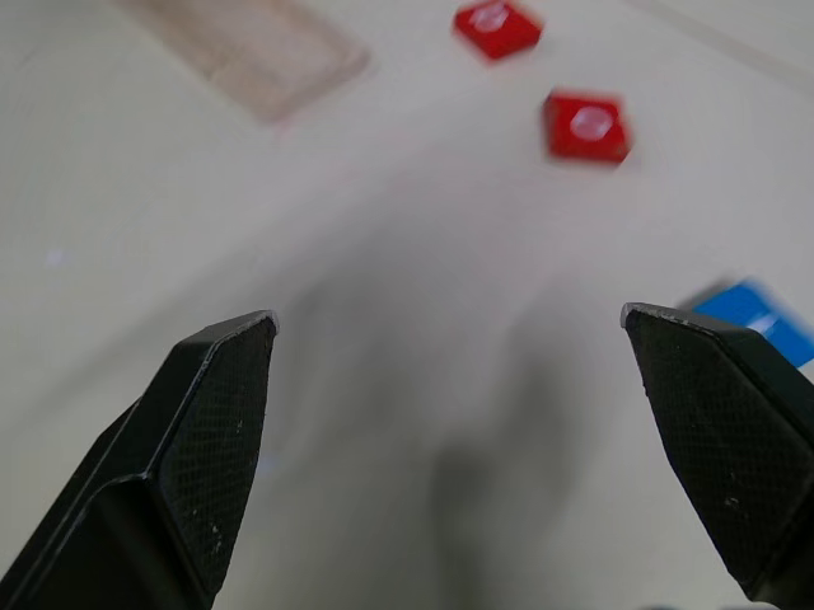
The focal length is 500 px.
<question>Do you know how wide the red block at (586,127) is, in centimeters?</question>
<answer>3.5 cm, roughly.</answer>
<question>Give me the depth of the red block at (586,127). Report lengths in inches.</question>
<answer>The depth is 8.1 in.</answer>
